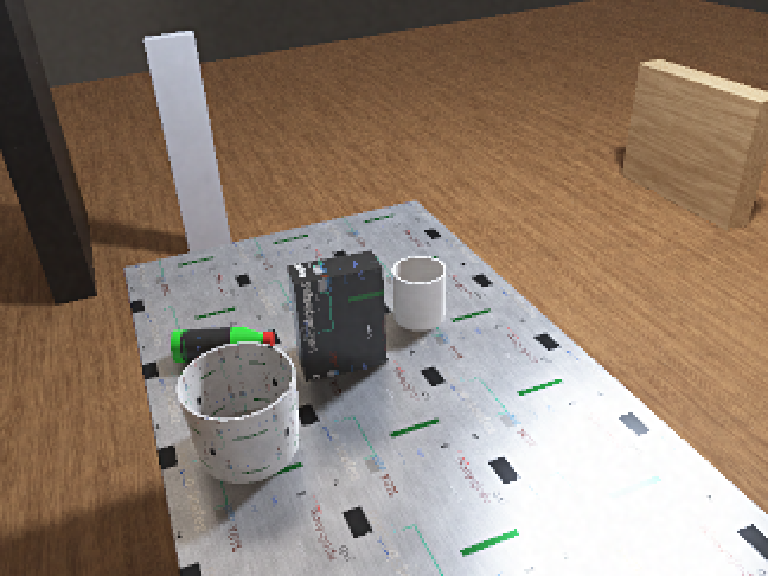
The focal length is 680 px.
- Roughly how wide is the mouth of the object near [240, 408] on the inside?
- 15 centimetres
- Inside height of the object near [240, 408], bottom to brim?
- 12 centimetres
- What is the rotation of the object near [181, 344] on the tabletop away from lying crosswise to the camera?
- 3°
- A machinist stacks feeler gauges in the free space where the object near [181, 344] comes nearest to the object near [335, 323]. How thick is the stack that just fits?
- 4 centimetres
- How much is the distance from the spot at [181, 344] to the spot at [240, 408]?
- 16 centimetres
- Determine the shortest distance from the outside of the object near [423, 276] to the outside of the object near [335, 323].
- 6 centimetres
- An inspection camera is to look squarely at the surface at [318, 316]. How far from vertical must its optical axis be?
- 90°
